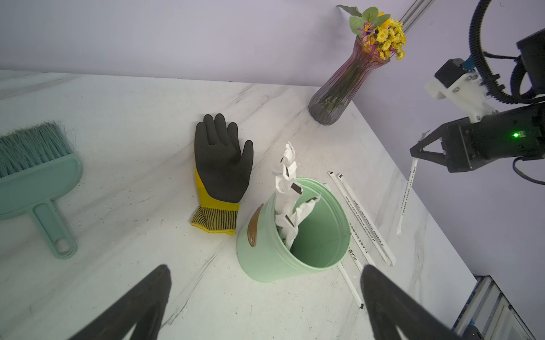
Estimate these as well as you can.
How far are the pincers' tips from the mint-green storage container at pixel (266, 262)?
15.7 cm
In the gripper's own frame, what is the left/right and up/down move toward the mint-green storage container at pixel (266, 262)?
left: 0.2 cm, down: 12.0 cm
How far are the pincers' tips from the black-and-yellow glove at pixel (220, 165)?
29.4 cm
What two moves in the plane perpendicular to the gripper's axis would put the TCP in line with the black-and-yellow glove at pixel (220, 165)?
left: 9.1 cm, down: 7.5 cm
